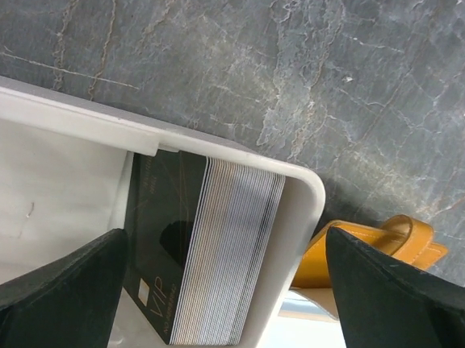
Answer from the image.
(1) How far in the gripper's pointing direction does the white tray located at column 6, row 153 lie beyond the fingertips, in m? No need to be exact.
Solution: 0.03 metres
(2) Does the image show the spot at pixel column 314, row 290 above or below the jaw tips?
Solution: Below
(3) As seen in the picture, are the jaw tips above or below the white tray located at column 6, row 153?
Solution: Below
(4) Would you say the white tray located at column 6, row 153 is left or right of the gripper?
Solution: Left
